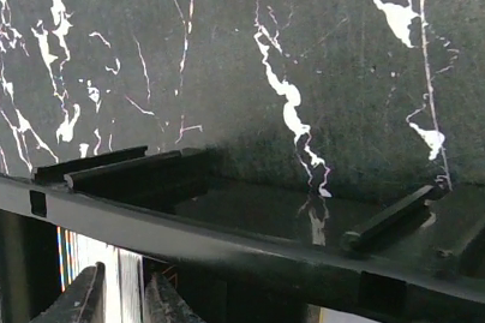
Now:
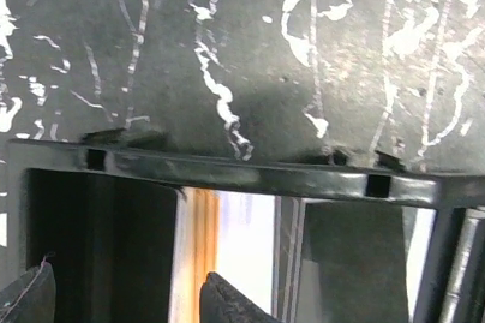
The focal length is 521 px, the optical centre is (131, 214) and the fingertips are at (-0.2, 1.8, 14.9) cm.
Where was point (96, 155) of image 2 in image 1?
[37, 198]
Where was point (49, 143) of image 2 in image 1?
[7, 180]
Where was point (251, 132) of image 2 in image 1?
[327, 149]
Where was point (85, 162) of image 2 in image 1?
[30, 205]
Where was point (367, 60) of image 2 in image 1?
out of view
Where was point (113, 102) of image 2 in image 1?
[164, 108]
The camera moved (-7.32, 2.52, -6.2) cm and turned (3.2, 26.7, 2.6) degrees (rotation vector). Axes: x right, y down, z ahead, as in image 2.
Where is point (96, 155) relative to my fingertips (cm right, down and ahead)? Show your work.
Same point in image 1: (37, 198)
Lens distortion: small
Without the rotation = (37, 198) rotated by (-3.2, -26.7, -2.6) degrees = (-261, 239)
Disparity in x = -261 - 96 = -357 px
Pixels from centre = -261 - 131 = -392 px
Depth = (focal length × move right - pixels from centre × move ahead) / disparity = (521 × (-7.32) - (-392) × (-6.2)) / (-357) = (-3813.72 - 2430.4) / (-357) = -6244.12 / (-357) = 17.5 cm
Right of the camera = (x - centre x) × depth / focal length = (96 - 131) × 17.5 / 521 = -1.2 cm
Down from the camera = (y - centre y) × depth / focal length = (155 - 214) × 17.5 / 521 = -2.0 cm
From the fingertips = (right, down, depth) - fingertips = (-1.2, -2.0, 17.5) - (-0.2, 1.8, 14.9) = (-1.0, -3.8, 2.6) cm
Between the fingers? no
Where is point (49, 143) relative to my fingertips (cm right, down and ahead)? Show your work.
Same point in image 1: (7, 180)
Lens distortion: small
Without the rotation = (7, 180) rotated by (-3.2, -26.7, -2.6) degrees = (-308, 218)
Disparity in x = -308 - 49 = -357 px
Pixels from centre = -308 - 131 = -439 px
Depth = (focal length × move right - pixels from centre × move ahead) / disparity = (521 × (-7.32) - (-439) × (-6.2)) / (-357) = (-3813.72 - 2721.8) / (-357) = -6535.52 / (-357) = 18.3 cm
Right of the camera = (x - centre x) × depth / focal length = (49 - 131) × 18.3 / 521 = -2.9 cm
Down from the camera = (y - centre y) × depth / focal length = (143 - 214) × 18.3 / 521 = -2.5 cm
From the fingertips = (right, down, depth) - fingertips = (-2.9, -2.5, 18.3) - (-0.2, 1.8, 14.9) = (-2.7, -4.3, 3.4) cm
Between the fingers? no
